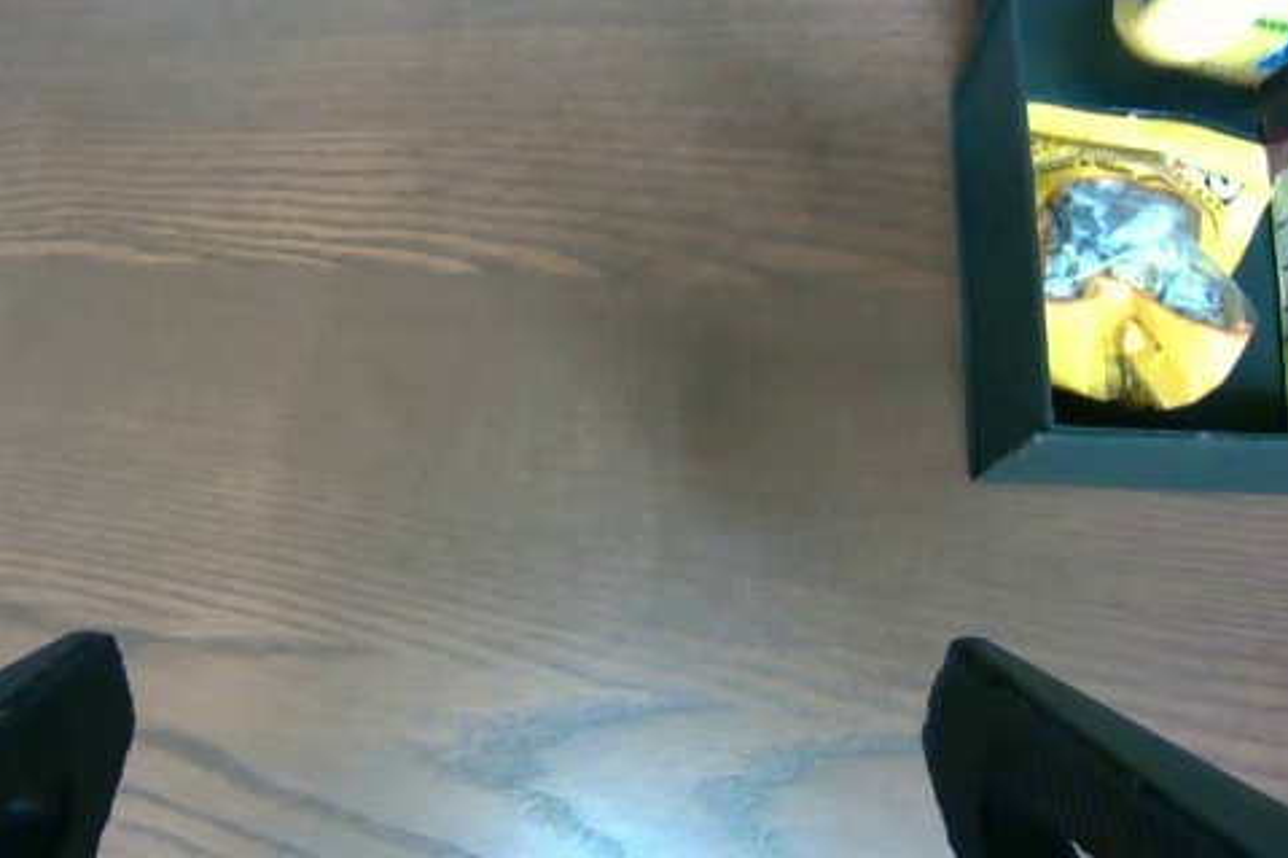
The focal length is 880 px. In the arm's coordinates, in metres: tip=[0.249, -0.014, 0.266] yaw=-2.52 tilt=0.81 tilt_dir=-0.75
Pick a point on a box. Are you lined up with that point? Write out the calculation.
Box: at (1060, 439)
Spot straight below the gripper: (660, 679)
Offset right in the image ≈ 0.138 m
Offset up in the image ≈ 0.074 m
Image right, in the arm's axes = (cos(yaw), sin(yaw)) = (cos(-2.52), sin(-2.52)) = (-0.813, -0.582)
Image up, in the arm's axes = (-sin(yaw), cos(yaw)) = (0.582, -0.813)
Move = offset right × image right + offset up × image up = 0.138 × (-0.813, -0.582) + 0.074 × (0.582, -0.813) = (-0.069, -0.140) m
Goal = tip + move = (0.249, -0.014) + (-0.069, -0.140) = (0.180, -0.154) m
Length of the move = √((-0.069)² + (-0.140)²) = 0.156 m
Lined up (within 0.02 m)? 0.156 ≥ 0.02, so no
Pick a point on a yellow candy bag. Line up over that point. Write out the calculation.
Yellow candy bag: at (1149, 184)
Spot straight below the gripper: (660, 679)
Offset right in the image ≈ 0.192 m
Offset up in the image ≈ 0.174 m
Image right, in the arm's axes = (cos(yaw), sin(yaw)) = (cos(-2.52), sin(-2.52)) = (-0.813, -0.582)
Image up, in the arm's axes = (-sin(yaw), cos(yaw)) = (0.582, -0.813)
Move = offset right × image right + offset up × image up = 0.192 × (-0.813, -0.582) + 0.174 × (0.582, -0.813) = (-0.055, -0.253) m
Goal = tip + move = (0.249, -0.014) + (-0.055, -0.253) = (0.194, -0.267) m
Length of the move = √((-0.055)² + (-0.253)²) = 0.259 m
Already lined up (within 0.02 m)? 0.259 ≥ 0.02, so no
